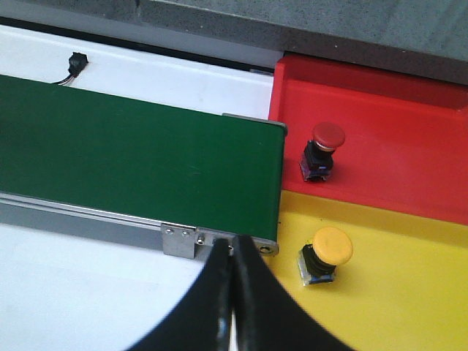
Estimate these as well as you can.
Relative to where the yellow button at (x=332, y=245) is, is the red tray at (x=402, y=159) farther from the lens or closer to it?
Answer:
farther
relative to the red tray at (x=402, y=159), is the yellow tray at (x=398, y=296) down or up in the photo
Answer:
down
Horizontal position check: is the yellow tray at (x=398, y=296) right or left of the red button at (x=327, y=133) in the image?
Answer:
right
Considering only the image's vertical axis, to reach the red button at (x=327, y=133), which way does the yellow button at (x=332, y=245) need to move?
Answer:
up
Picture the camera frozen in place: which way must the red tray at (x=402, y=159) move to reach the horizontal centre of the image?
Answer:
left
Is the width of the red button at (x=327, y=133) too great for fingers that open to 20 millimeters?
Answer:
yep
